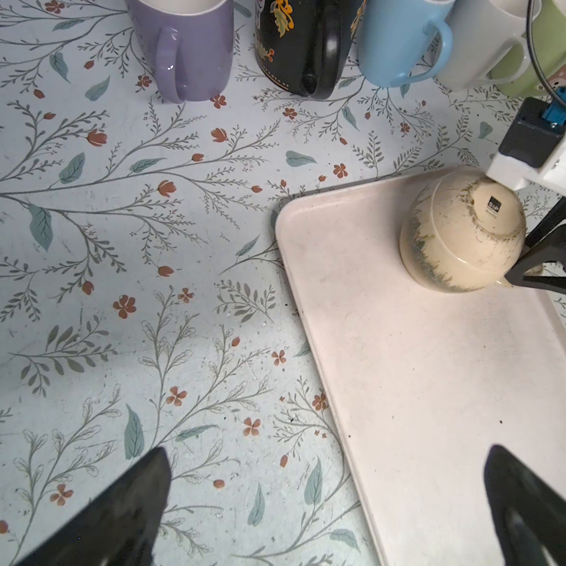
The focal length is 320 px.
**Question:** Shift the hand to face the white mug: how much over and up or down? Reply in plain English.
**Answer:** In the wrist camera view, aligning the jaws with the white mug takes a move of 16.7 centimetres to the right and 16.6 centimetres up.

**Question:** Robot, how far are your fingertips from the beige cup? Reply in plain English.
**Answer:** Measured from the fingertips, the beige cup is 22.3 centimetres away.

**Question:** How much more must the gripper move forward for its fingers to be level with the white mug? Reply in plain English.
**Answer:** In the gripper's forward direction, the gap from the tips to the white mug measures 34.8 centimetres.

